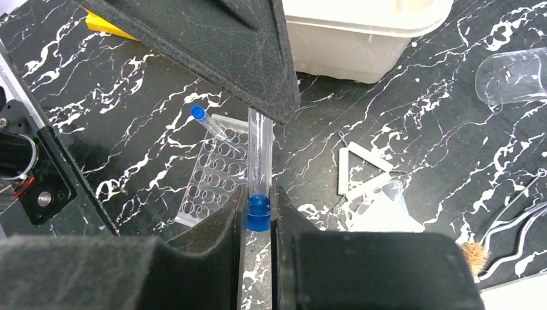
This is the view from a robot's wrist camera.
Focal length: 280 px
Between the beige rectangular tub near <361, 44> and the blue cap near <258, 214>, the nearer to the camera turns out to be the blue cap.
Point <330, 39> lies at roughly 250 millimeters from the camera.
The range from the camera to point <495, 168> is 306 millimeters.
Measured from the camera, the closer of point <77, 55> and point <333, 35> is point <333, 35>.
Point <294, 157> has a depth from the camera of 344 millimeters.
